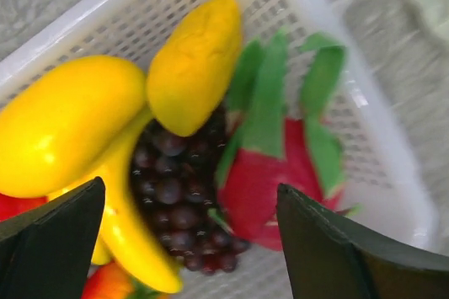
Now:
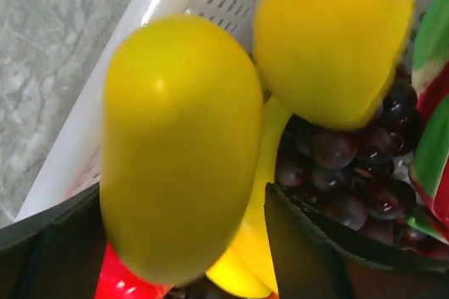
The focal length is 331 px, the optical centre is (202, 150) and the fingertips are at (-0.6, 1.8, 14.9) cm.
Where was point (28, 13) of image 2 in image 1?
out of view
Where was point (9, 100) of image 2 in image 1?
out of view
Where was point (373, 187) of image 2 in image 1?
[192, 178]
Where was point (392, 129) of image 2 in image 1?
[209, 143]
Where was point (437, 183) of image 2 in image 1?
[225, 181]
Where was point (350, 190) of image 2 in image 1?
[177, 177]
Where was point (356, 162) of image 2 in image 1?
[185, 158]
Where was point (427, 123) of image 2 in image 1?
[227, 144]
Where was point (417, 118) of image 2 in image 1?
[225, 140]
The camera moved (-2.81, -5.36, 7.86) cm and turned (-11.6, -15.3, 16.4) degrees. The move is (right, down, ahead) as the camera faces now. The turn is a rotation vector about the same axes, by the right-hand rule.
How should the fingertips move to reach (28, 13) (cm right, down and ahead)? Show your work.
In image 1: out of view, so can't triangulate
Estimated depth ≈ 21.7 cm
Right of the camera ≈ -11.6 cm
Down from the camera ≈ -9.1 cm
Offset = (right, down, depth) - fingertips = (-11.6, -9.1, 21.7) - (-0.6, 1.8, 14.9) = (-11.0, -10.9, 6.8) cm
Would closing now pinch that exact spot? no
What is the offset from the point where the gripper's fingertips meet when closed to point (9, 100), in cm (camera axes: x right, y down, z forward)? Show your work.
In image 1: out of view, so can't triangulate
Estimated depth ≈ 24.8 cm
Right of the camera = (x - centre x) * depth / focal length = (9 - 202) * 24.8 / 331 = -14.5 cm
Down from the camera = (y - centre y) * depth / focal length = (100 - 150) * 24.8 / 331 = -3.7 cm
Offset = (right, down, depth) - fingertips = (-14.5, -3.7, 24.8) - (-0.6, 1.8, 14.9) = (-13.9, -5.5, 9.9) cm
Would closing now pinch that exact spot? no
